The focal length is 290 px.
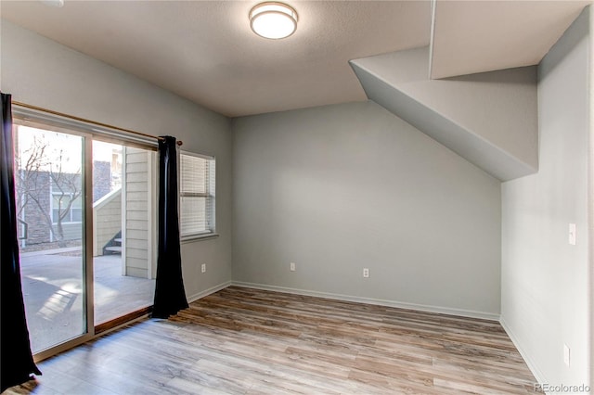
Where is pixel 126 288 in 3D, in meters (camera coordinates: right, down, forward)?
(-1.92, 1.03, 3.24)

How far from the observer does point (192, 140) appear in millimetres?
3848

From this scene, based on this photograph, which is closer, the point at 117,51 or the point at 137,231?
the point at 117,51

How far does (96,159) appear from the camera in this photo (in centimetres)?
283

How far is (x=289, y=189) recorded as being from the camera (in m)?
4.20

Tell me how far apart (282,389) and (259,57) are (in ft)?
8.93

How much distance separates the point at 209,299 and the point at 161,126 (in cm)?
230

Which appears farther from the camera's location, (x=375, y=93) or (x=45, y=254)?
(x=375, y=93)

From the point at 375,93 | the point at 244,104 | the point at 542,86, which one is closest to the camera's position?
the point at 542,86

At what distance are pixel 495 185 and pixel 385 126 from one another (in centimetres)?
141

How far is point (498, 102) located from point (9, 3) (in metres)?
3.58

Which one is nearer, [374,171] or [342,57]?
[342,57]

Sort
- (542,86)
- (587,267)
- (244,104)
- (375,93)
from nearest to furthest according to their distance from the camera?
1. (587,267)
2. (542,86)
3. (375,93)
4. (244,104)

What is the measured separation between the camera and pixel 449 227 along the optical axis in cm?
338

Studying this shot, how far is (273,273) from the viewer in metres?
4.29

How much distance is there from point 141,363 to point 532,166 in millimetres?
3434

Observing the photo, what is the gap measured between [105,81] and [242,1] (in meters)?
1.75

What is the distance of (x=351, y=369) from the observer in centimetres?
227

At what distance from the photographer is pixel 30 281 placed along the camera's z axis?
2.37m

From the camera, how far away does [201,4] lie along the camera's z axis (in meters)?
1.91

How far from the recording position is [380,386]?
81.3 inches

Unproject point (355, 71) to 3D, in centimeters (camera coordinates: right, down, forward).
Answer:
(59, -127, 290)

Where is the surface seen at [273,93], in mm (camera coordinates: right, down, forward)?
(-289, -1275, 3508)
